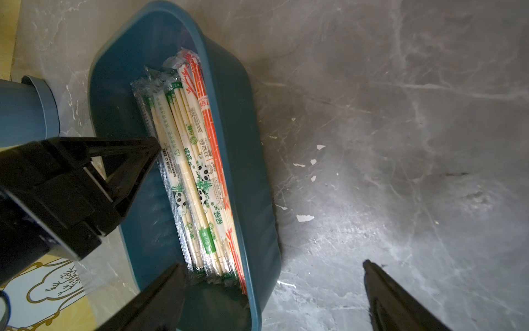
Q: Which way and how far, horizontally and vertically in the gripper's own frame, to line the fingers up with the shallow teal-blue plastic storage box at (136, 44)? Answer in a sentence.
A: Aligning the claw with the shallow teal-blue plastic storage box at (136, 44) in the end effector's frame takes 10.6 centimeters left and 10.3 centimeters up.
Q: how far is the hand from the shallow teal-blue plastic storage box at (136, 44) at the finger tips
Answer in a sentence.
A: The shallow teal-blue plastic storage box at (136, 44) sits 18.4 centimeters from the gripper's fingertips.
